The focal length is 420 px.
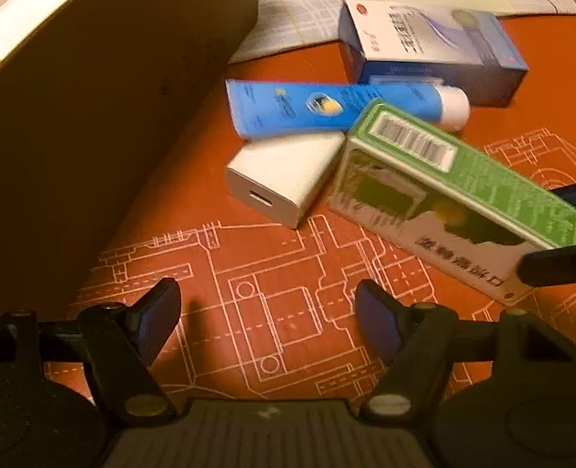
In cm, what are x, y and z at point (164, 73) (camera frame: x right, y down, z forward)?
(-5.9, -7.6, 18.2)

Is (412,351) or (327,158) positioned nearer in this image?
(412,351)

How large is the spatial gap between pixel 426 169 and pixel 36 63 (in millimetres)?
147

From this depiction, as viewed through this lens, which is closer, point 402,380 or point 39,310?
point 402,380

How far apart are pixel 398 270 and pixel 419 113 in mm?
85

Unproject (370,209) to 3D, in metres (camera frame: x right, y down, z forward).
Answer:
(0.039, -0.011, 0.193)

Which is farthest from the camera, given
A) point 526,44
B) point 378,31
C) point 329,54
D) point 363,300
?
point 526,44

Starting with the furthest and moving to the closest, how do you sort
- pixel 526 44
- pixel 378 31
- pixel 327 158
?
pixel 526 44 > pixel 378 31 > pixel 327 158

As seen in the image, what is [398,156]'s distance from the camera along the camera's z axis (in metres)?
0.16

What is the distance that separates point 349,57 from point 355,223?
0.11 metres

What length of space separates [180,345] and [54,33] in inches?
5.39

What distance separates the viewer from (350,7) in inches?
9.21

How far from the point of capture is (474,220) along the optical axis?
0.16 meters

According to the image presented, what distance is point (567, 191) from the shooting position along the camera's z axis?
0.17 metres

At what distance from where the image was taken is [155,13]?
151 mm

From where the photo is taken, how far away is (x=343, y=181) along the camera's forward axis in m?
0.19

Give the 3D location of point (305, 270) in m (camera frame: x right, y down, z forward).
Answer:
(0.009, 0.017, 0.199)

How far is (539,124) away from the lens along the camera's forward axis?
0.25 meters

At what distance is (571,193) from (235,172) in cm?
16.1

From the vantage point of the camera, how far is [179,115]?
0.708 feet

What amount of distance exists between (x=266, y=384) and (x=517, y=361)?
124mm

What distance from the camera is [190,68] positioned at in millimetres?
205

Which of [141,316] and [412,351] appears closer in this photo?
[412,351]
